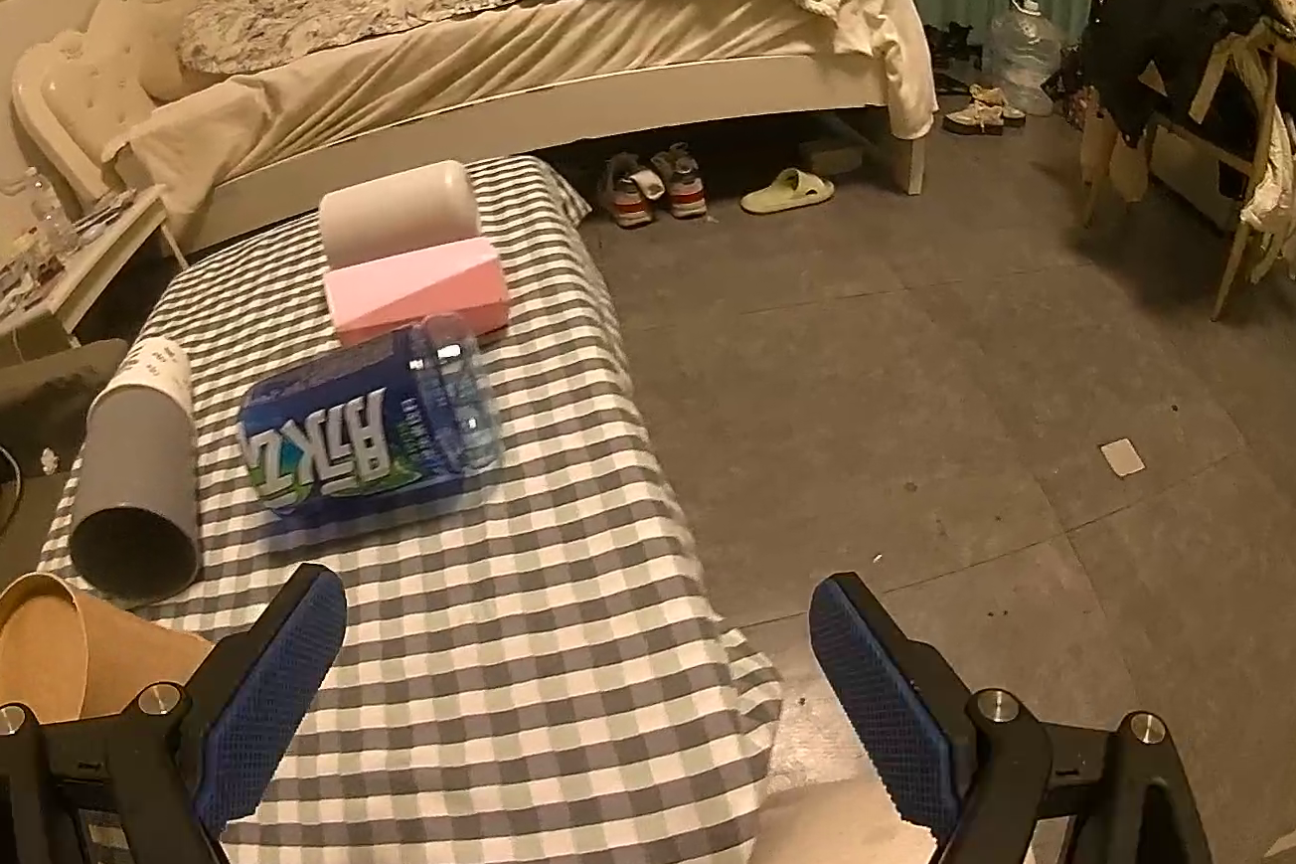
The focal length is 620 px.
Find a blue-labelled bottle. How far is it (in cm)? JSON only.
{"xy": [384, 423], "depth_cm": 23.6}
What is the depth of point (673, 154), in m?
1.378
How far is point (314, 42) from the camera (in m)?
1.146
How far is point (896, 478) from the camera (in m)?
0.819
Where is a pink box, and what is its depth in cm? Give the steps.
Location: (373, 297)
Edge pixels: (332, 318), (504, 280)
Size in pixels = sqrt((504 - 332)^2 + (318 - 280)^2) = 176 px
Physical size: about 9.4 cm
Depth = focal length * physical size / size in pixels = 620 * 9.4 / 176 = 33.1 cm
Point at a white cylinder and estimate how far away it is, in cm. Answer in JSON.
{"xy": [422, 208], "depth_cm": 37.9}
